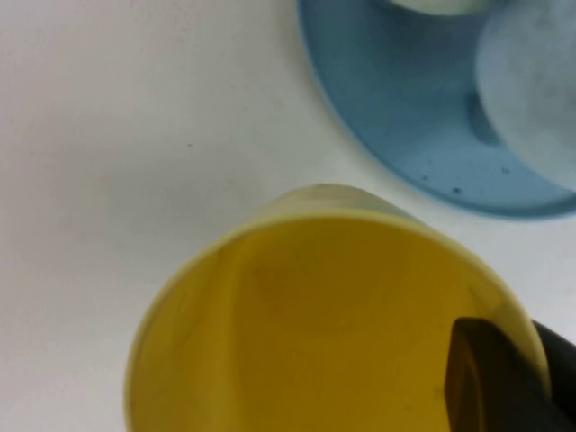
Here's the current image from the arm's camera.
Which is closest to the camera between point (563,117) and point (324,232)?
Point (563,117)

Give me the depth of point (271,164). Roughly is fine.
240 mm

What's the camera depth reading for point (94,281)? Roughly is fine.
225 mm

What distance is point (558,110) from the camera at? Roughly is fine.
163 mm

Depth to point (276,60), please. Roughly is fine.
246 mm

